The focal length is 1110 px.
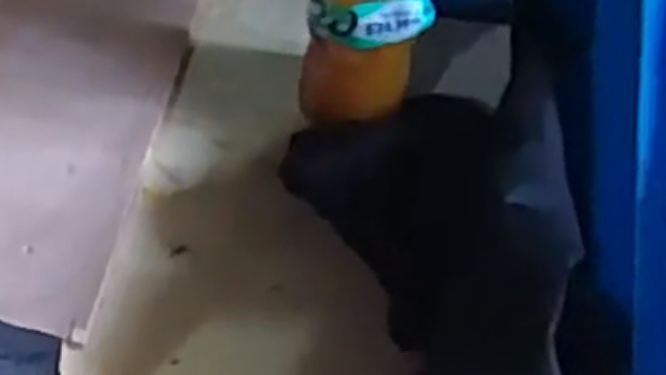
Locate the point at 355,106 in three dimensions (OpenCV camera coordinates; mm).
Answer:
(15, -56, 774)

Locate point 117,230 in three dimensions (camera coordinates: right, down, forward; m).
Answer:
(-0.153, 0.031, 0.782)

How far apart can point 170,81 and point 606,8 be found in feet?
1.038

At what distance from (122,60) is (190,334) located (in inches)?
8.50

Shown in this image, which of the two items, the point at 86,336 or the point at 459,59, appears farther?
the point at 459,59

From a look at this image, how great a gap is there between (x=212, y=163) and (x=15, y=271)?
16.7cm

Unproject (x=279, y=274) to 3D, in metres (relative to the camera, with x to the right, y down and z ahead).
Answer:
(-0.039, 0.062, 0.798)

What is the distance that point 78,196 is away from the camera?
2.587 feet

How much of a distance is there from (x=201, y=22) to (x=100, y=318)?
246 millimetres

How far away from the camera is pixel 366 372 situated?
0.765 meters

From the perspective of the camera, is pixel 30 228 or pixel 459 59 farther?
pixel 459 59

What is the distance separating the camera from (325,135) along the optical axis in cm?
79.3

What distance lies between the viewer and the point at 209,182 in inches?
32.48

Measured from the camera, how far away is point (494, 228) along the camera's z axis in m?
0.655

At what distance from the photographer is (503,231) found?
648mm

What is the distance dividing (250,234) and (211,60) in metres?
0.143

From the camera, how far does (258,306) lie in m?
0.789

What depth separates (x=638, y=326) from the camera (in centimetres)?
66.9

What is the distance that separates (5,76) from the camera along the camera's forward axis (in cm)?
82.2

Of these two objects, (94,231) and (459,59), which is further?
(459,59)

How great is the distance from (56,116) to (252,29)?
0.584ft
